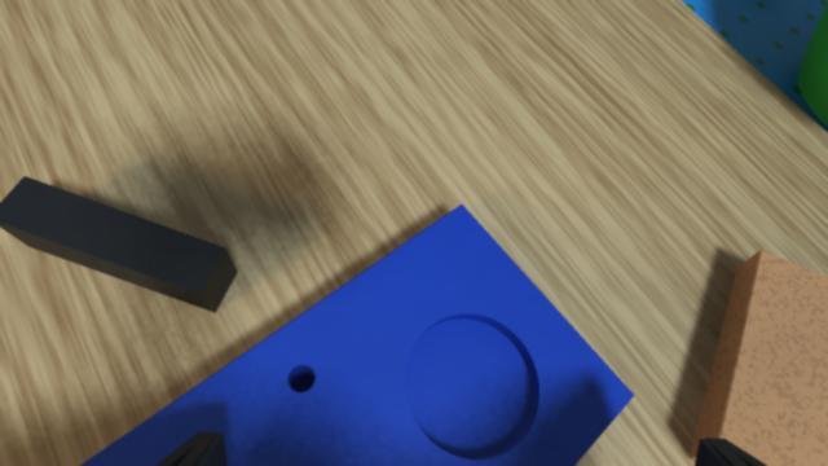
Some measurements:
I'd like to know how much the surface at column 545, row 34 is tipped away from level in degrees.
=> 0
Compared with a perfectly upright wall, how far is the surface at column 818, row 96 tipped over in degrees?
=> 30
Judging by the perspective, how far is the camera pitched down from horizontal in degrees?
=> 62
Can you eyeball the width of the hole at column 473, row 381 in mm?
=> 41
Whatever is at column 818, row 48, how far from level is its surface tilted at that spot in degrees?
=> 62
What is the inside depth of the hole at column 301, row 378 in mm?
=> 14
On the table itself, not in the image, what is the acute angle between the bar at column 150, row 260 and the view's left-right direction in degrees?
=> 17
